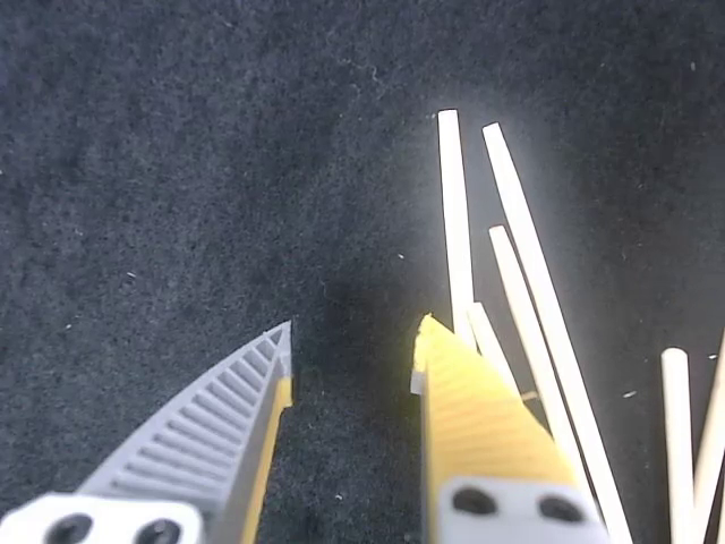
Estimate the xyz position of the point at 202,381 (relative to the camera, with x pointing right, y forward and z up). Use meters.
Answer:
(-0.029, 0.104, -0.023)

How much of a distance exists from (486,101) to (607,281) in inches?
2.26

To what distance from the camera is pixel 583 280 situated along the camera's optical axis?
13.7cm

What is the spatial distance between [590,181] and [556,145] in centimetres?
1.3

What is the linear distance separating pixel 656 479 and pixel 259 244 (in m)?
0.129

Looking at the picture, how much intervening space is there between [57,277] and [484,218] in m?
0.112

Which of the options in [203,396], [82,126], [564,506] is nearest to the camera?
[564,506]

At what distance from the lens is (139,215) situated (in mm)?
132

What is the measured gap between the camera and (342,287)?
0.135 meters

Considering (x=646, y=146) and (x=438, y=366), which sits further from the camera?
(x=646, y=146)

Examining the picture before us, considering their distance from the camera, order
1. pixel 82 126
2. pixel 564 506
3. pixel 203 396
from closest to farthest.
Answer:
pixel 564 506 → pixel 203 396 → pixel 82 126

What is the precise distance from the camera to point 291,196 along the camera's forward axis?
132 millimetres

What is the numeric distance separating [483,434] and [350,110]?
0.270ft

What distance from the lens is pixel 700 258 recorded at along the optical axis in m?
0.137

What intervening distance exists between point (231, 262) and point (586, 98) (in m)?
0.099

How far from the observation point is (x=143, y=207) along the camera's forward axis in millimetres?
132

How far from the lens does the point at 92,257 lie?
0.133m

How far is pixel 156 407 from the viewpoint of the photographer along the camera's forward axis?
13.9 centimetres

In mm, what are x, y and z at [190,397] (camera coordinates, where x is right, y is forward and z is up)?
(-30, 99, -25)

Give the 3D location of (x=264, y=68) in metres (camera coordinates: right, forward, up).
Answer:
(-0.021, 0.128, 0.049)

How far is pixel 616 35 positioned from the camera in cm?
12.8

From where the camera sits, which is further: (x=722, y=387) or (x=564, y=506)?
(x=722, y=387)

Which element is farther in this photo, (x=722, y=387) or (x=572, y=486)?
(x=722, y=387)
